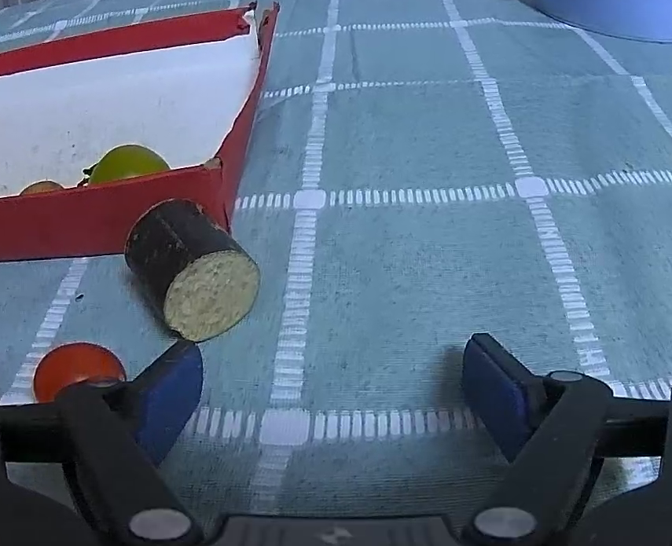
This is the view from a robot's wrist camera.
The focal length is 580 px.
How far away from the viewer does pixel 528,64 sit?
32.2 centimeters
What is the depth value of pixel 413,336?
17.7 centimeters
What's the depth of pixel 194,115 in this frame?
29.9 centimeters
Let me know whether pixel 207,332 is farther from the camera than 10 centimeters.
yes
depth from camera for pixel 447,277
19.4 centimeters
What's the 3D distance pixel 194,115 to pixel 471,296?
18.8 centimeters
